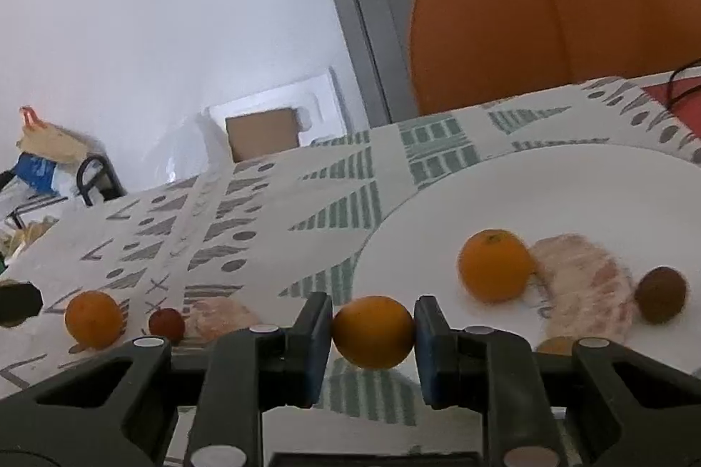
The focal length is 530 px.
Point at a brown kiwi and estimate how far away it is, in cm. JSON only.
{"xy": [662, 293], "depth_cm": 20.8}
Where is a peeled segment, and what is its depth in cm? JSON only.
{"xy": [587, 281], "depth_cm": 23.6}
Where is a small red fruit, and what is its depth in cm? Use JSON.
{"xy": [165, 323], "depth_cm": 30.8}
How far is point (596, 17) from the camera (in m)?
0.726
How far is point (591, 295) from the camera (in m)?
0.227
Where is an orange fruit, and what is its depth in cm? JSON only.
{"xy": [372, 331], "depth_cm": 11.9}
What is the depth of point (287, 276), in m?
0.341
